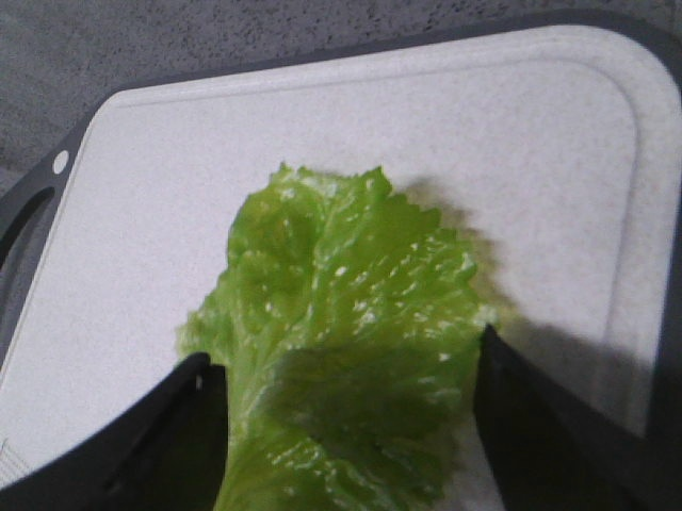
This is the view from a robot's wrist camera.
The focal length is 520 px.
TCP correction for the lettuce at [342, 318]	left by 0.2 cm; up by 0.5 cm
